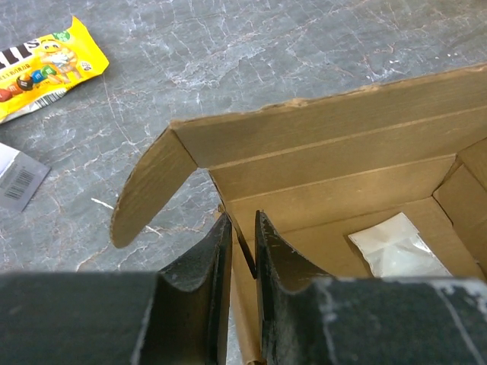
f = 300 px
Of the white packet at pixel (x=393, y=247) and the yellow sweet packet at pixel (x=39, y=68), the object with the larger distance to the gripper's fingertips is the yellow sweet packet.
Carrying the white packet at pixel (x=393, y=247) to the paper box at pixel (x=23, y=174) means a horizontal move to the left in the frame.
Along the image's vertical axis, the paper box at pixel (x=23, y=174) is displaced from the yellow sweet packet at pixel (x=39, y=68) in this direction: down.
